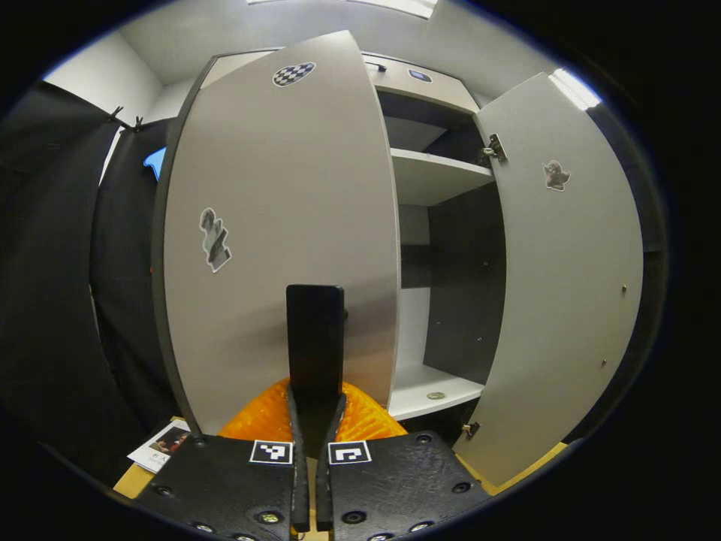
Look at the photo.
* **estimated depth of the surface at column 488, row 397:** 323 millimetres
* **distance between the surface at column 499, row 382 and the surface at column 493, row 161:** 397 millimetres
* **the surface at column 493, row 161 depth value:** 312 millimetres
